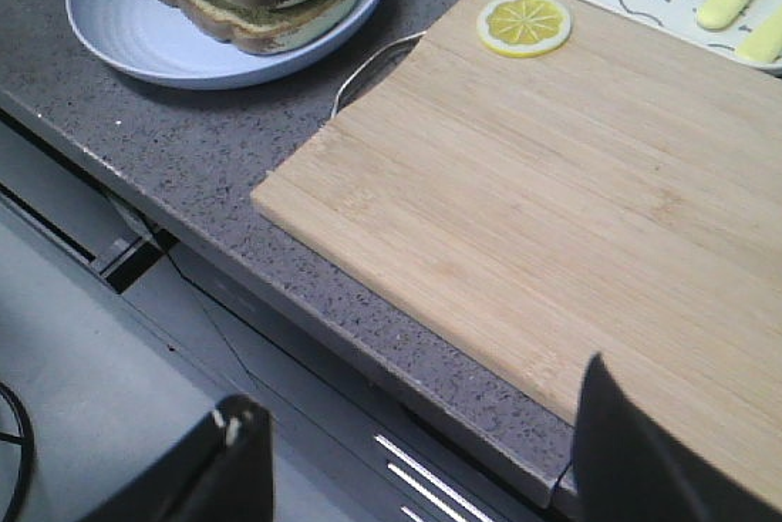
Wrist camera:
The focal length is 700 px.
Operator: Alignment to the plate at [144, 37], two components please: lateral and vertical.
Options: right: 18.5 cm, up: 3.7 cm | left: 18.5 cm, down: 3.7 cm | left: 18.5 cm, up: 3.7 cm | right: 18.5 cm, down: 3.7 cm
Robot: left: 18.5 cm, up: 3.7 cm
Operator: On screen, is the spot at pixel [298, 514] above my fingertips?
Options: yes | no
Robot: no
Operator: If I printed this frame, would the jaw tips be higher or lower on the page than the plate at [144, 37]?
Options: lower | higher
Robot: lower
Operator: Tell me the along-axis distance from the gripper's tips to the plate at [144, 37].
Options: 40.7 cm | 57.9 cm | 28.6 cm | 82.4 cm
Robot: 40.7 cm
